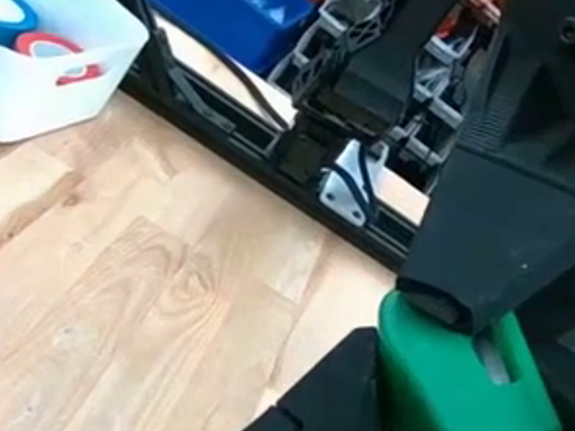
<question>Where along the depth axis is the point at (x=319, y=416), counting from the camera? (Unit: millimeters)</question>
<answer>~71 millimetres</answer>
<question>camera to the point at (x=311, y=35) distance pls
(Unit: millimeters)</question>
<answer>~2250 millimetres</answer>
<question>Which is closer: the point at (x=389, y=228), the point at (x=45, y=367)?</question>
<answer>the point at (x=45, y=367)</answer>
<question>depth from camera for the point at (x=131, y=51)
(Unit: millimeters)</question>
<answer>~504 millimetres</answer>
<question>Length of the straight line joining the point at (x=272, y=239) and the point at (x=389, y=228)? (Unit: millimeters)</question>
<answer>~140 millimetres</answer>
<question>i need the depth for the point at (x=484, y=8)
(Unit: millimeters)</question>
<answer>~1985 millimetres</answer>
